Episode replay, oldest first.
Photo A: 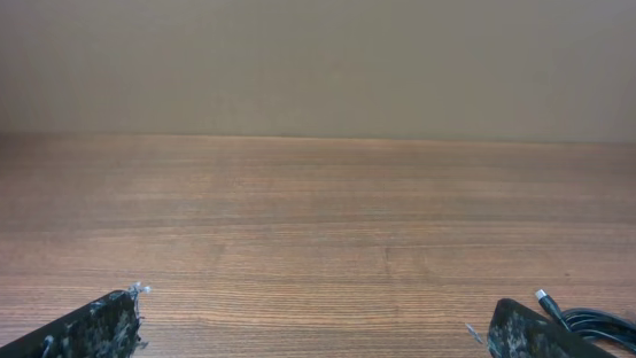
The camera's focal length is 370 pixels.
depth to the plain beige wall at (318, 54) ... 565 millimetres
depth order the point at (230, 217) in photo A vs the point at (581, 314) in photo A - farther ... the point at (230, 217) in photo A
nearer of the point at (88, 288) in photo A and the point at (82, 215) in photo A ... the point at (88, 288) in photo A
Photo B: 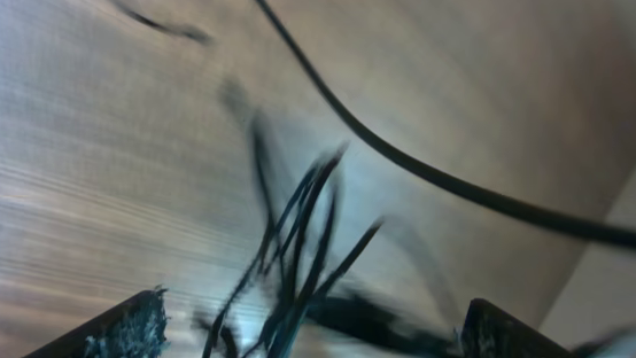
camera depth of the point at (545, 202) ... 673 millimetres
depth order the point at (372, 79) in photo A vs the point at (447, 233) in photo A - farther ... the point at (372, 79) in photo A
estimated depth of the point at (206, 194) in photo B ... 348 millimetres
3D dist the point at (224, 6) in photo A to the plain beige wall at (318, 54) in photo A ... 150 millimetres
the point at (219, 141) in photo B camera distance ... 338 millimetres
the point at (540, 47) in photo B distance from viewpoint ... 521 millimetres
